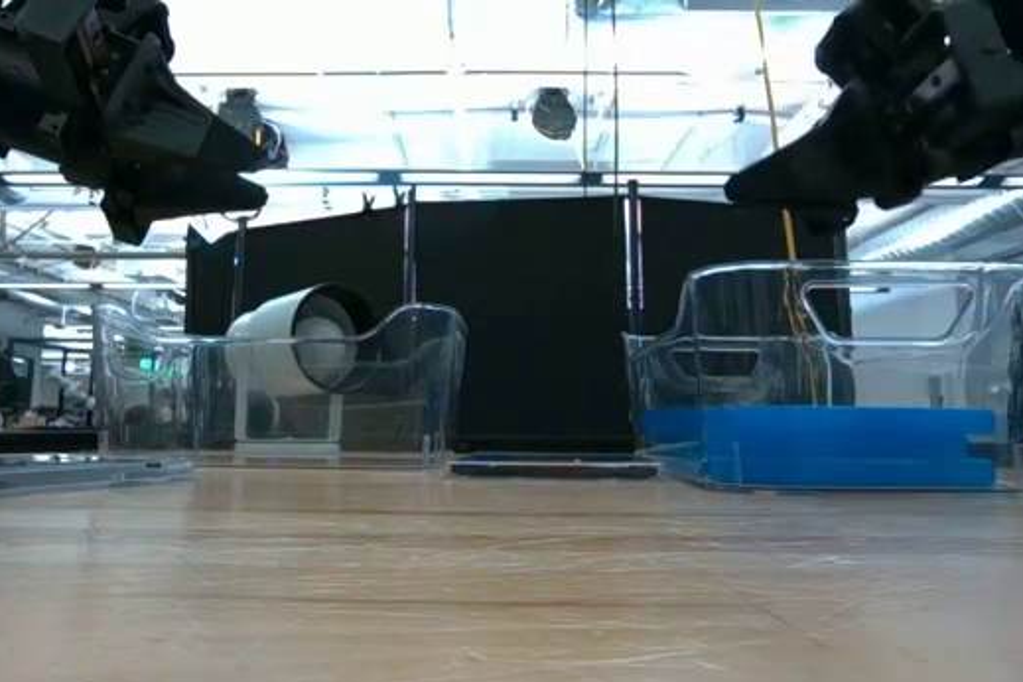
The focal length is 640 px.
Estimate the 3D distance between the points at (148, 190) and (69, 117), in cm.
5.5
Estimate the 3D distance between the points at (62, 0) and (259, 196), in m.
0.133
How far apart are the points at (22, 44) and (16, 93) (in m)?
0.075
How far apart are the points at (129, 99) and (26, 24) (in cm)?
5.8
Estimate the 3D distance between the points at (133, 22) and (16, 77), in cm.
7.0
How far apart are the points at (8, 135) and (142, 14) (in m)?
0.096
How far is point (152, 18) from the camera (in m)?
0.361
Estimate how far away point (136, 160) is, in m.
0.371
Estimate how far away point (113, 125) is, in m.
0.301
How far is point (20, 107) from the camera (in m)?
0.315
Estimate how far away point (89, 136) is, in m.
0.329
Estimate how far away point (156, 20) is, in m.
0.365
